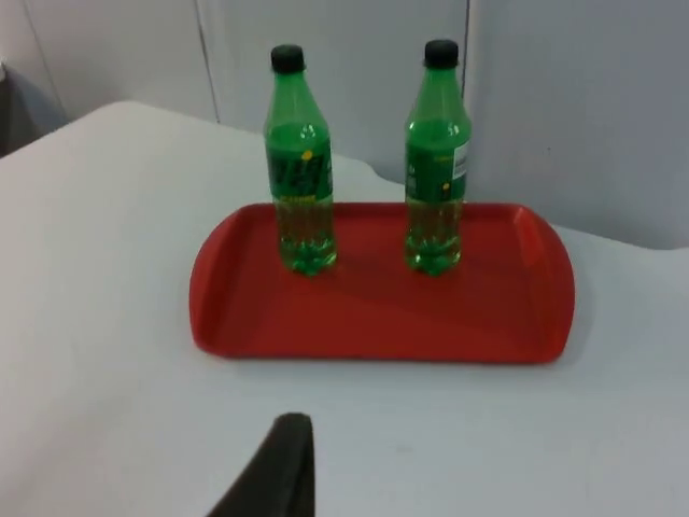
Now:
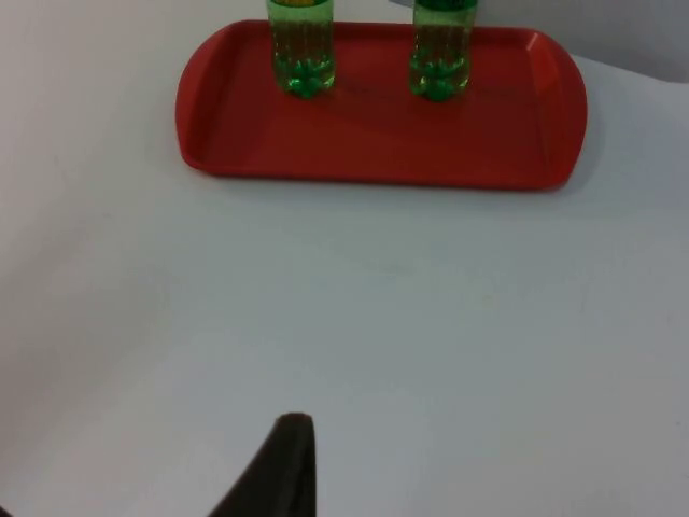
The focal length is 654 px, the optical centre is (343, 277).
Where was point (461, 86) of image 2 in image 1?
[455, 261]
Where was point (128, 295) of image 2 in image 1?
[141, 489]
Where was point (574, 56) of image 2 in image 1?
[558, 228]
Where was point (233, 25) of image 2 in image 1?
[242, 209]
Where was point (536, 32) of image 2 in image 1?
[521, 207]
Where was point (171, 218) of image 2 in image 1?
[184, 403]
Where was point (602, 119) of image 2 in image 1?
[590, 287]
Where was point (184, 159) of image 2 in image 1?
[196, 344]
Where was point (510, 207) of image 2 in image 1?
[511, 380]
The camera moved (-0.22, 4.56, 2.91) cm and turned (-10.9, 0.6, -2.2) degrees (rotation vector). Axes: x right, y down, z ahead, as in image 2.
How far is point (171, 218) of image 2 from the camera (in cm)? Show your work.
Match in image 1: (184, 403)
Lens distortion: small
With the camera's turn undone = (184, 403) rotated by (10.9, -0.6, 2.2) degrees = (177, 271)
Parallax in y = 271 − 218 = 53 px
Pixels from centre = 271 − 277 = -6 px
Depth = (focal length × move down − pixels from centre × move ahead) ÷ parallax = (654 × 4.56 − (-6) × 2.91) ÷ 53 = (2982.24 − (-17.46)) ÷ 53 = 2999.7 ÷ 53 = 56.6 cm
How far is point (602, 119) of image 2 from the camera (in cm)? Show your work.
Match in image 1: (590, 287)
Lens distortion: small
With the camera's turn undone = (590, 287) rotated by (10.9, -0.6, 2.2) degrees = (587, 171)
Parallax in y = 171 − 119 = 52 px
Pixels from centre = 171 − 277 = -106 px
Depth = (focal length × move down − pixels from centre × move ahead) ÷ parallax = (654 × 4.56 − (-106) × 2.91) ÷ 52 = (2982.24 − (-308.46)) ÷ 52 = 3290.7 ÷ 52 = 63.3 cm
